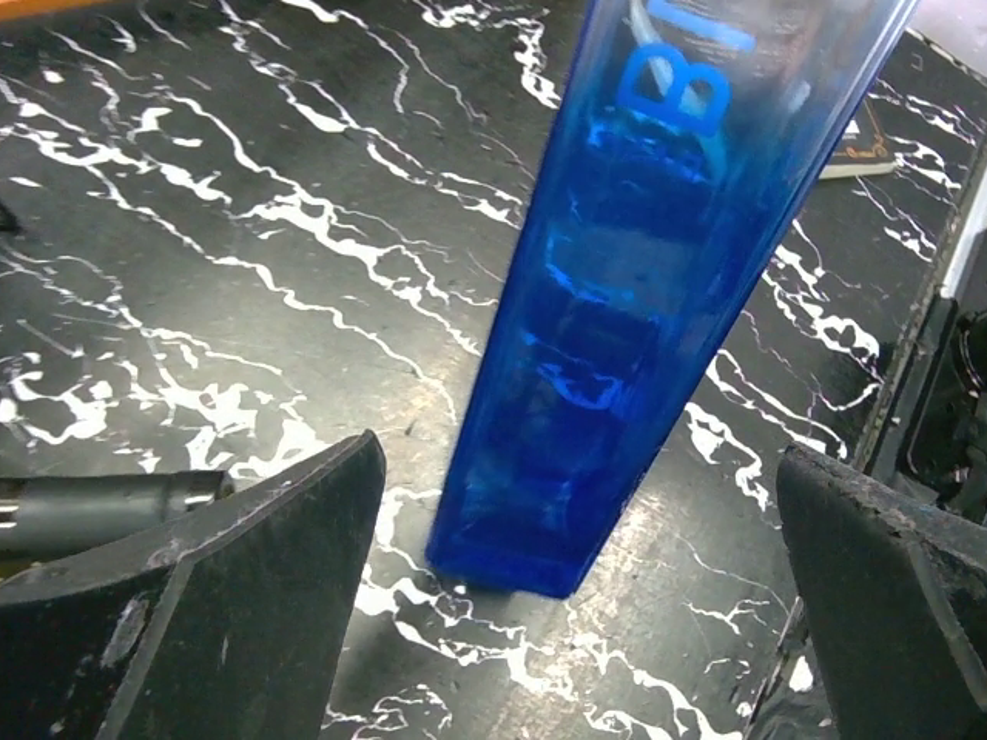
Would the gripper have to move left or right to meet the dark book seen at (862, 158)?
right
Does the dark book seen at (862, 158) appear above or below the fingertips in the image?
above
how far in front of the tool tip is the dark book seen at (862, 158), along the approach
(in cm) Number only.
30.3
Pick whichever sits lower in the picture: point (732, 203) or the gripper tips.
the gripper tips
